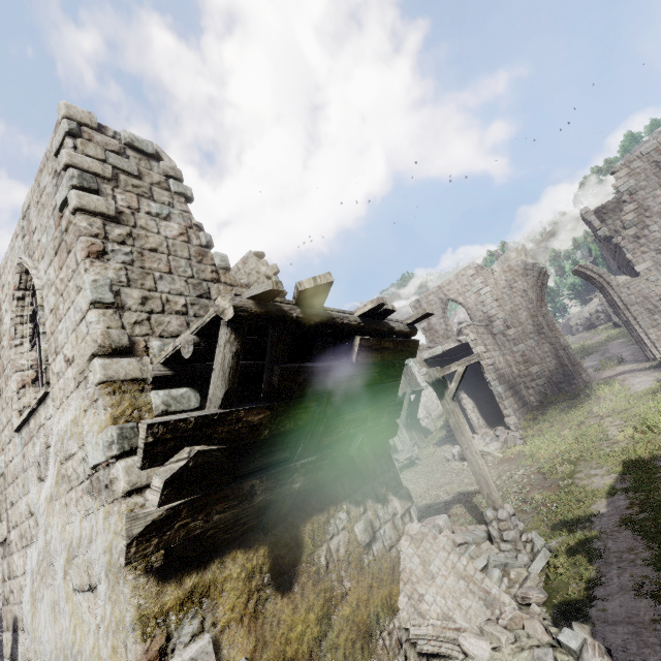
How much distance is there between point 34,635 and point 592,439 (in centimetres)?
1596

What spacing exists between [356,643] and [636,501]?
7371 millimetres

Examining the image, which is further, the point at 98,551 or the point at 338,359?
the point at 338,359

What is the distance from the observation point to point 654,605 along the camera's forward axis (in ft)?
16.7

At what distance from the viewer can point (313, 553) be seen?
17.1 ft

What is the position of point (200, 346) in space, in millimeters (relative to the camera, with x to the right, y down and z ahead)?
(-1641, 203, 4184)

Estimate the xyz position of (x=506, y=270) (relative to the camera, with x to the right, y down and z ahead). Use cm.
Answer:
(1247, -428, 2341)

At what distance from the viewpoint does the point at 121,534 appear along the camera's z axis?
3.60 meters

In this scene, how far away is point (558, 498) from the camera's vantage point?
945 cm

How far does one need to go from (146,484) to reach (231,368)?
1.75m

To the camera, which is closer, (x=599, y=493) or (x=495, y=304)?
(x=599, y=493)

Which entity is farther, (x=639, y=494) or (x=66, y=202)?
(x=639, y=494)

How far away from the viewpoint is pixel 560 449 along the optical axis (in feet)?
41.8

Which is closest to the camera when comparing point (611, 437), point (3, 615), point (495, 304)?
point (3, 615)

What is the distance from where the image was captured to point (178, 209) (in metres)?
6.64

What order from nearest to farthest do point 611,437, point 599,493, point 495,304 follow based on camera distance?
point 599,493
point 611,437
point 495,304

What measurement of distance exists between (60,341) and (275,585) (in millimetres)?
4833

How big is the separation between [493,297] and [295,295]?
894 inches

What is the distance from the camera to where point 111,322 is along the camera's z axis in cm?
457

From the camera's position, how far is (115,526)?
144 inches

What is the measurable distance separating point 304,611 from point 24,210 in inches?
365

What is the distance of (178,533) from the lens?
366cm

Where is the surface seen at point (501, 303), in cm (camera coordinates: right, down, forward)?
(1209, -194, 2338)
